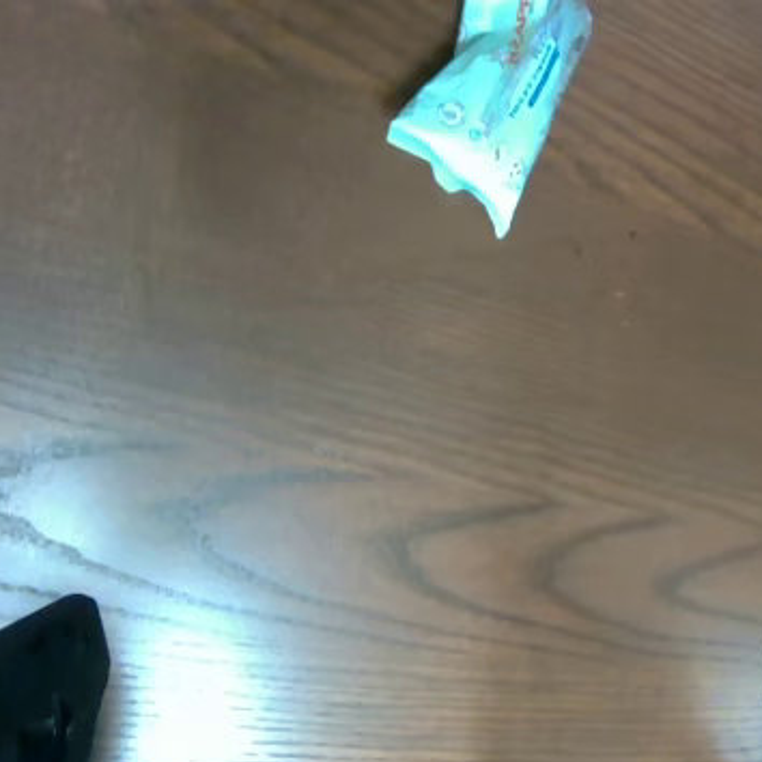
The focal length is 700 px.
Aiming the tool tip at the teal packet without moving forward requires 2 centimeters to the right and 4 centimeters up.
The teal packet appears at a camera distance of 33 centimeters.
